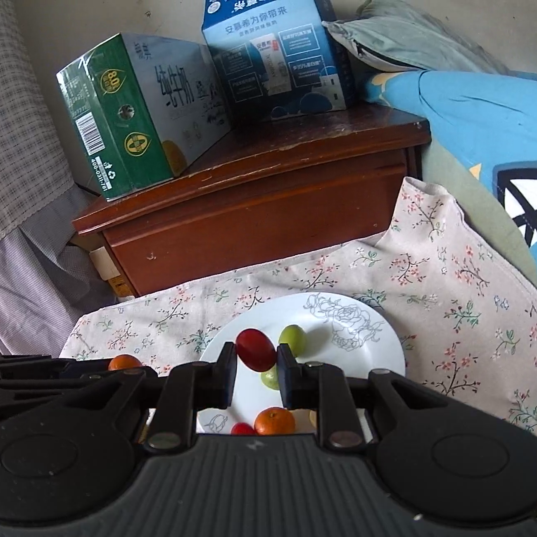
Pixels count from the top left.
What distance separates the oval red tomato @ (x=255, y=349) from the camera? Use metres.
0.14 metres.
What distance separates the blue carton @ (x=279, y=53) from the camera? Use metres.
0.43 metres.
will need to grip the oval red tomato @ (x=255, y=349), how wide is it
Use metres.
0.02 metres.
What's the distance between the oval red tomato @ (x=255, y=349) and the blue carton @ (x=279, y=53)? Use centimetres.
51 centimetres.
